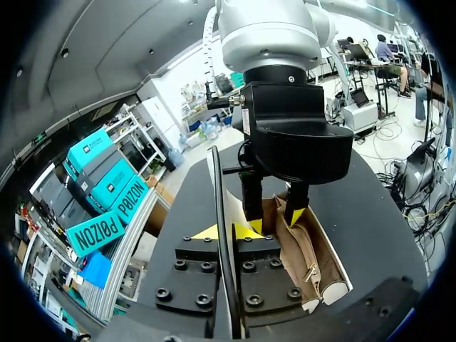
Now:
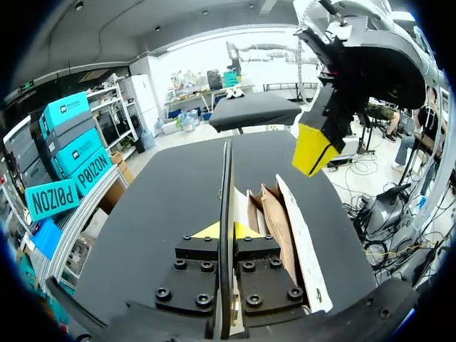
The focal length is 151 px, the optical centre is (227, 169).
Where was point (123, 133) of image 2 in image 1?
[150, 157]
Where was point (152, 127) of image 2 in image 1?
[177, 144]
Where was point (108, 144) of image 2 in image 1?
[138, 170]
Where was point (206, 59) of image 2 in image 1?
[209, 66]
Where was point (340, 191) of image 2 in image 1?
[372, 162]
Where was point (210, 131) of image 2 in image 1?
[235, 134]
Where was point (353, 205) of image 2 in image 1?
[388, 173]
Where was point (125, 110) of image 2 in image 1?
[146, 134]
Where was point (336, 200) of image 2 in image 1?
[369, 173]
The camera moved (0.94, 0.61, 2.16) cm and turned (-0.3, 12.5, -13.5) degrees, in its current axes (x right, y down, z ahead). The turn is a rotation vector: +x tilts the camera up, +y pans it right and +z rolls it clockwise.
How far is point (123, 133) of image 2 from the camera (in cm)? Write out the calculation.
Match in image 1: (150, 157)
Lens distortion: too large to triangulate
Depth ≈ 287.2 cm
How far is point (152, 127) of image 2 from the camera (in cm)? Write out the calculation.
Match in image 1: (177, 144)
Lens distortion: too large to triangulate
Depth ≈ 377.1 cm
